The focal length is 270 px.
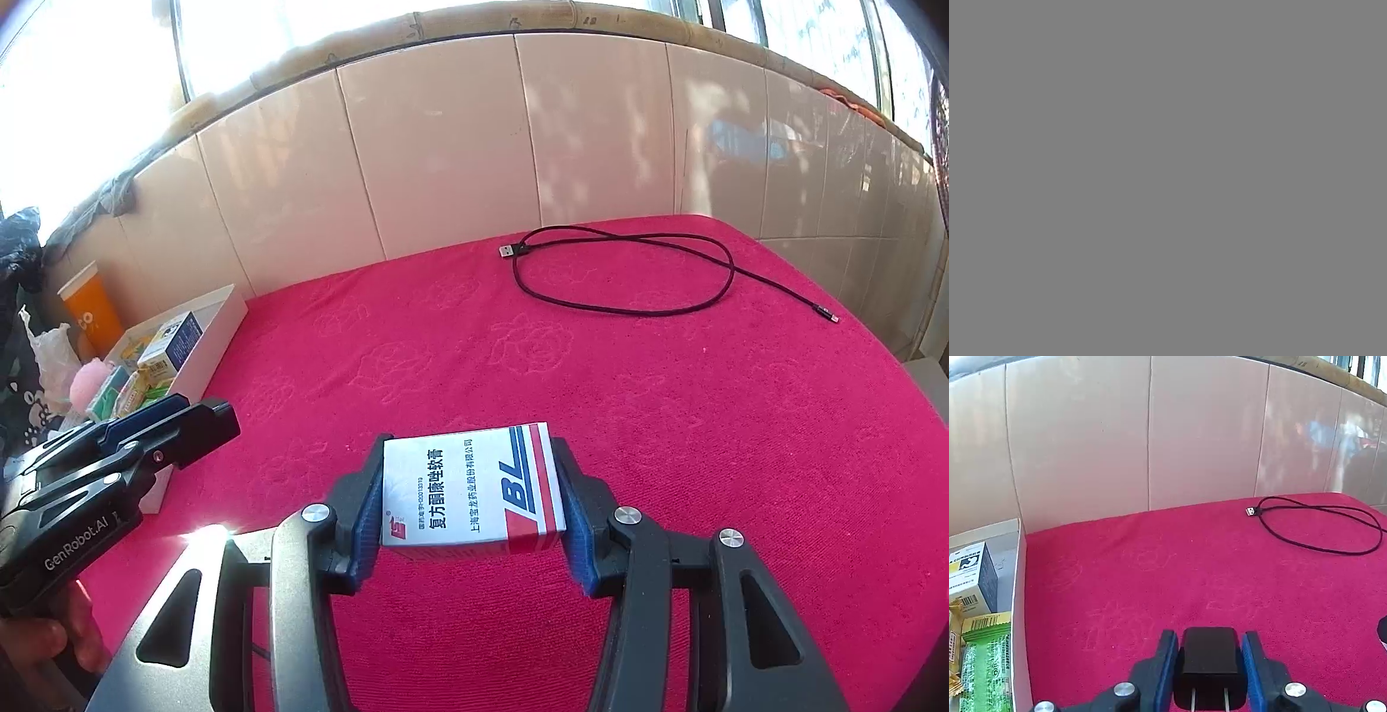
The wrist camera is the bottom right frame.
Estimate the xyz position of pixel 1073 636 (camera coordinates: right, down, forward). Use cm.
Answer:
(-8.5, 8.6, 21.6)

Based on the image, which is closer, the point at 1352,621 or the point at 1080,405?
the point at 1352,621

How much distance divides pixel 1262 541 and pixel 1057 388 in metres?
0.342

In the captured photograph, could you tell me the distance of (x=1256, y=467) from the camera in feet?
1.495

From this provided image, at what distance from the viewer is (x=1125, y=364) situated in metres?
0.316

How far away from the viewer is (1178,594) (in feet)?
0.855

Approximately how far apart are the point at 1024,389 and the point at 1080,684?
34.4 centimetres

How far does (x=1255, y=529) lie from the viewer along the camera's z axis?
37.2 centimetres

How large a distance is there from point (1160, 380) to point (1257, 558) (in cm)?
27.7

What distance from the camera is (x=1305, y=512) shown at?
42.7cm

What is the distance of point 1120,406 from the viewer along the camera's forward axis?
1.125ft

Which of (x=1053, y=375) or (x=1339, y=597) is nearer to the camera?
(x=1339, y=597)

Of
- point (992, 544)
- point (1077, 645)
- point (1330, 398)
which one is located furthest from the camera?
point (1330, 398)

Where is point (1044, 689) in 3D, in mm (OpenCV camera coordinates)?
(-101, 113, 169)

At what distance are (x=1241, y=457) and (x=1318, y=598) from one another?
10.91 inches

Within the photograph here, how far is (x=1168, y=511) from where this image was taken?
423mm

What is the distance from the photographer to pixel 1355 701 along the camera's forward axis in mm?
141

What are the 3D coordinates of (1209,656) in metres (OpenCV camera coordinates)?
(0.016, 0.049, 0.101)

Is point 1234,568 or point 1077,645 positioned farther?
point 1234,568

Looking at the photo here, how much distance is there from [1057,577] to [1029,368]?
271mm

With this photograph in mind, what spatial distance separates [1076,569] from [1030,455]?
0.567 feet

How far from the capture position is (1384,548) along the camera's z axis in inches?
12.84

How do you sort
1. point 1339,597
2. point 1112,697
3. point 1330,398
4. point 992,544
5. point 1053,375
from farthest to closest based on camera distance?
1. point 1330,398
2. point 992,544
3. point 1053,375
4. point 1339,597
5. point 1112,697
